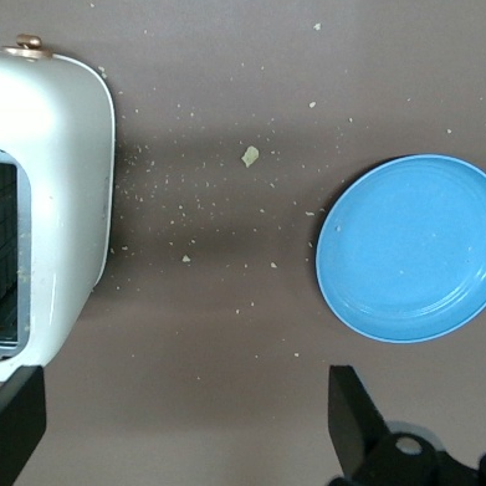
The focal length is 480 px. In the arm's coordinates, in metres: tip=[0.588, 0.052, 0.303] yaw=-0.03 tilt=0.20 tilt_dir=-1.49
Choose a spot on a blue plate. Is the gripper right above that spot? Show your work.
Blue plate: pixel (415, 246)
Going straight down, the gripper lands at: (200, 165)
Error right in the image ≈ 0.216 m
Error up in the image ≈ -0.090 m
Image right, in the arm's axes = (cos(yaw), sin(yaw)) = (cos(-0.03), sin(-0.03)) = (1.000, -0.030)
Image up, in the arm's axes = (-sin(yaw), cos(yaw)) = (0.030, 1.000)
Move = error right * image right + error up * image up = 0.216 * (1.000, -0.030) + (-0.090) * (0.030, 1.000) = (0.213, -0.096) m
New position = tip + move = (0.588, 0.052) + (0.213, -0.096) = (0.801, -0.044) m
Distance to move = sqrt(0.213^2 + (-0.096)^2) = 0.234 m
Lined up (within 0.02 m)? 0.234 >= 0.02, so no
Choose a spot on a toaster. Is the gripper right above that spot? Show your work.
Toaster: pixel (20, 119)
Going straight down, the gripper lands at: (200, 165)
Error right in the image ≈ -0.103 m
Error up in the image ≈ 0.068 m
Image right, in the arm's axes = (cos(yaw), sin(yaw)) = (cos(-0.03), sin(-0.03)) = (1.000, -0.030)
Image up, in the arm's axes = (-sin(yaw), cos(yaw)) = (0.030, 1.000)
Move = error right * image right + error up * image up = -0.103 * (1.000, -0.030) + 0.068 * (0.030, 1.000) = (-0.101, 0.071) m
New position = tip + move = (0.588, 0.052) + (-0.101, 0.071) = (0.487, 0.123) m
Distance to move = sqrt((-0.101)^2 + 0.071^2) = 0.123 m
Lined up (within 0.02 m)? 0.123 >= 0.02, so no
